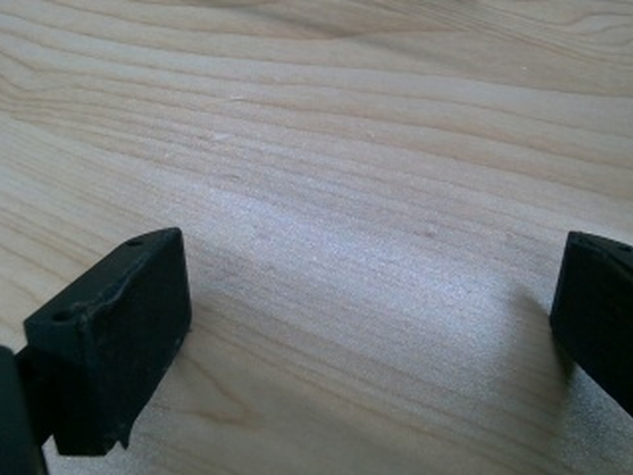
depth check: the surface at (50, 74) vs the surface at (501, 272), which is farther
the surface at (50, 74)
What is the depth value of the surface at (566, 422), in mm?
88 mm
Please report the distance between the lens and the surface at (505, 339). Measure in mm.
97 mm
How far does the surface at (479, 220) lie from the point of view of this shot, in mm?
110 mm
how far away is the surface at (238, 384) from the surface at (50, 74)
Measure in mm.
116 mm
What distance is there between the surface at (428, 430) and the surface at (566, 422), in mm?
30 mm
